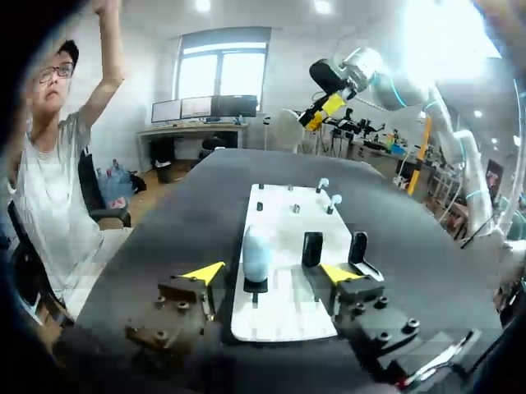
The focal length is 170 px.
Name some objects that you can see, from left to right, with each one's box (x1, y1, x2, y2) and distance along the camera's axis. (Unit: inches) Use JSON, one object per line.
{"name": "wooden desk", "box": [136, 122, 249, 172], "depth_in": 74.4}
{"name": "black trash bin", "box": [150, 137, 175, 184], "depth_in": 92.9}
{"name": "computer monitor", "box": [151, 100, 181, 123], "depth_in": 80.0}
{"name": "computer monitor", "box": [181, 97, 212, 119], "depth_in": 81.0}
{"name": "black office chair", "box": [191, 135, 228, 168], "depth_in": 71.7}
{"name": "computer monitor", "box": [215, 95, 258, 117], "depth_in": 82.7}
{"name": "white rectangular board", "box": [231, 185, 352, 342], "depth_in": 5.1}
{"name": "light blue egg-shaped object", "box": [242, 225, 272, 283], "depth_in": 5.2}
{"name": "white knob", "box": [330, 195, 342, 208], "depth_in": 10.8}

